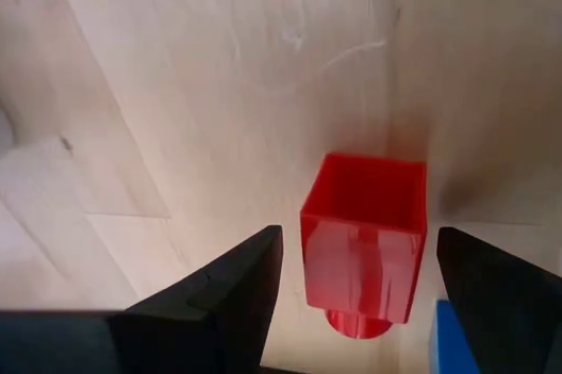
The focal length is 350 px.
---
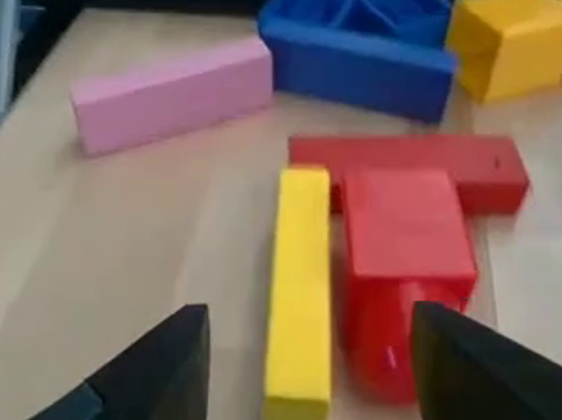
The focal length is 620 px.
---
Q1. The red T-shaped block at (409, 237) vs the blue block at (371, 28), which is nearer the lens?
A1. the red T-shaped block

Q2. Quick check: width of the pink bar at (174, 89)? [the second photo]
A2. 2.7 cm

